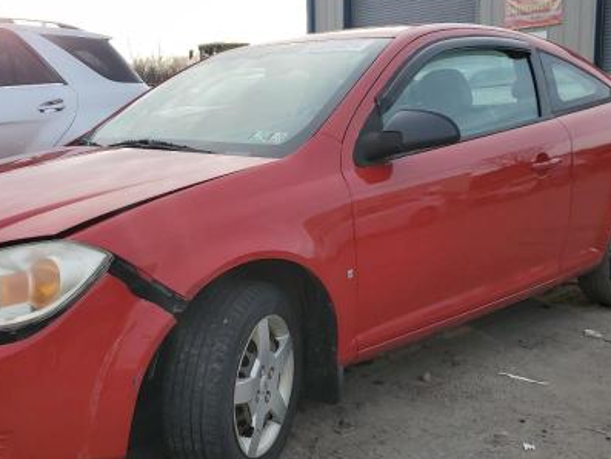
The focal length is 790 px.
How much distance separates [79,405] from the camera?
206 centimetres

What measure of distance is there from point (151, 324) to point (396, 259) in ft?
3.69

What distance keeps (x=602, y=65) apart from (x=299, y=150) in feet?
40.8

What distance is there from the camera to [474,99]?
3.55 metres

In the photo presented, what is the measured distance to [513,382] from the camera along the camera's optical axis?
3503 millimetres

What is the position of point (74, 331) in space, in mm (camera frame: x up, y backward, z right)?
(-269, -2026, -607)

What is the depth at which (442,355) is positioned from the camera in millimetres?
3830

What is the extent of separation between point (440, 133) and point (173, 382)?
1366 millimetres

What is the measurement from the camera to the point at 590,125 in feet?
13.4

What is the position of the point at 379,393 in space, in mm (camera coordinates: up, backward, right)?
(-700, -3369, 314)

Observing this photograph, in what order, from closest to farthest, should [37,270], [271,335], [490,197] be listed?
1. [37,270]
2. [271,335]
3. [490,197]

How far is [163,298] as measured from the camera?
219cm

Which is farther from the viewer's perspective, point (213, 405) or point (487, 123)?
point (487, 123)

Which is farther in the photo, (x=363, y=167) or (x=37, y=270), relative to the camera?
(x=363, y=167)

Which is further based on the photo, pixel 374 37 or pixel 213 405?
pixel 374 37

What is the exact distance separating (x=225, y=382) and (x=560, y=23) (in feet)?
43.4

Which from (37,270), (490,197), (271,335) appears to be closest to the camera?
(37,270)

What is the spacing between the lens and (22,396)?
196 centimetres

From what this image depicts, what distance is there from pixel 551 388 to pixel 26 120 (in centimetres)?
401

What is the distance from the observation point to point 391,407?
127 inches

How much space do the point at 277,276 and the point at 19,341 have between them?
967 mm

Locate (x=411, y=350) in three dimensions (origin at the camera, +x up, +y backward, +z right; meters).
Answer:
(-0.60, -3.90, 0.52)

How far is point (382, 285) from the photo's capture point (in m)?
2.93
